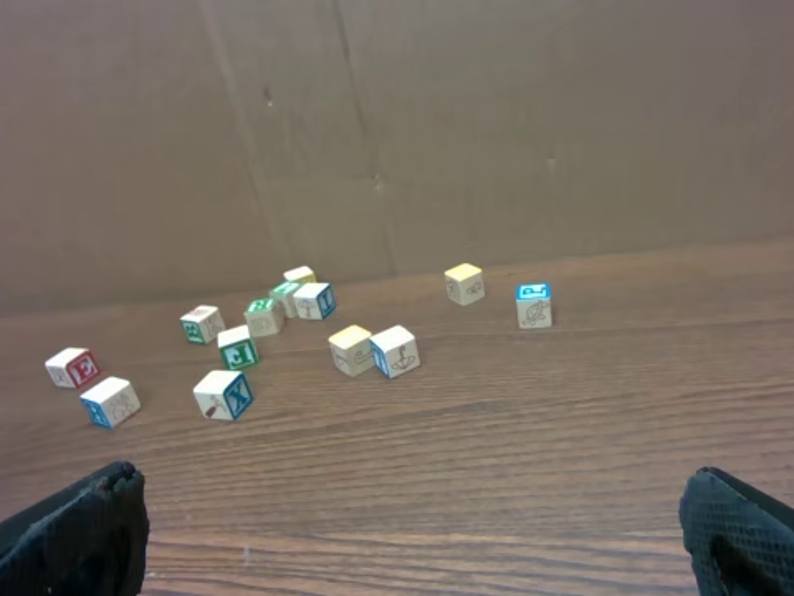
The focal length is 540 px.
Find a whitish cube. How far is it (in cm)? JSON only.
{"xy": [396, 358], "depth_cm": 45.3}
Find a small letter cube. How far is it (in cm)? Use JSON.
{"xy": [533, 292], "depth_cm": 48.3}
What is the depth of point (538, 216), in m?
0.602
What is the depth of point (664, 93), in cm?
52.5
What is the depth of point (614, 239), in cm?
60.1
